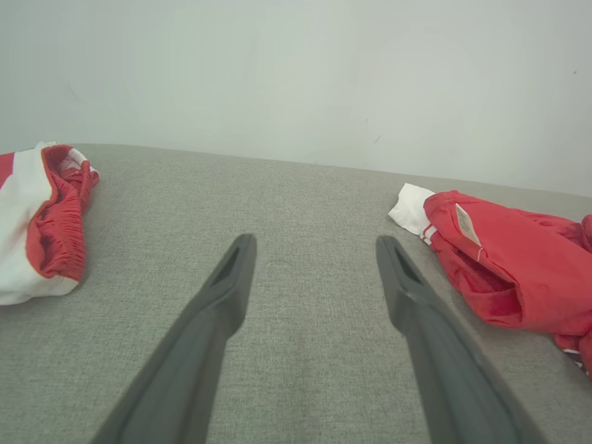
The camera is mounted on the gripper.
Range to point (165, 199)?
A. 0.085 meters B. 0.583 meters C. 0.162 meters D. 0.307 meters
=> D
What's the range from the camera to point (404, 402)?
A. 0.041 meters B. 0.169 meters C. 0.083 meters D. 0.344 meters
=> B
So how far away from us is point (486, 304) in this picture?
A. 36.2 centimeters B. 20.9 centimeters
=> B
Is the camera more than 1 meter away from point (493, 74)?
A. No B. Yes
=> A
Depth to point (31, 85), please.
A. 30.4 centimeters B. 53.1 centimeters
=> B
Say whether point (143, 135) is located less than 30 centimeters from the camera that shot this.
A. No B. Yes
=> A
